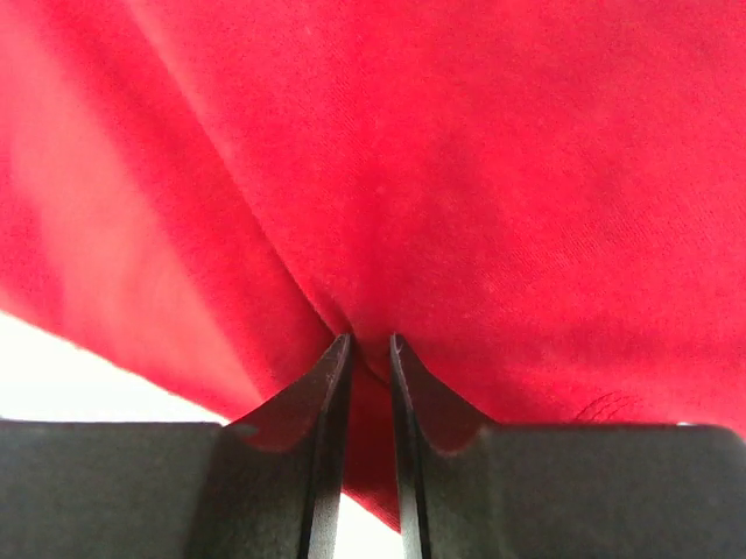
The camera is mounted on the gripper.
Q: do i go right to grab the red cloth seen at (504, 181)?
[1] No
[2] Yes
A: 2
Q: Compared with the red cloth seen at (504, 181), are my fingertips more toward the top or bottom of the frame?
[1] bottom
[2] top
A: 1
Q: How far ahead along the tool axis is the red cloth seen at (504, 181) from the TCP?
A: 0.012 meters
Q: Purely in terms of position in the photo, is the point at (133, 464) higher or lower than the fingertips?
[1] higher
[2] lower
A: 2
